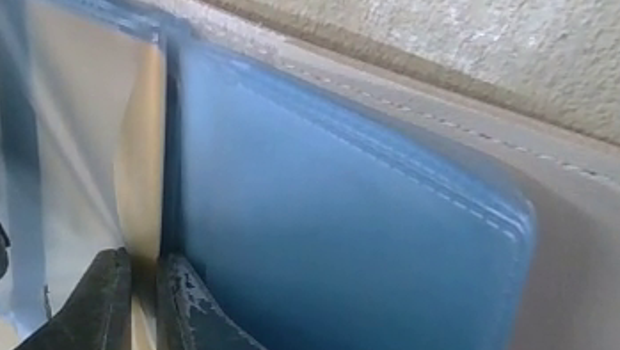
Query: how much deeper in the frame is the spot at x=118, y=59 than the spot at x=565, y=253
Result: 0.034 metres
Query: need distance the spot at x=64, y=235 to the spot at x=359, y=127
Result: 0.084 metres
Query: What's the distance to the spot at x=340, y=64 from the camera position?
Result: 0.108 metres
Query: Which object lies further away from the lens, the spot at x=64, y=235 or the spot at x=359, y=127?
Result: the spot at x=64, y=235
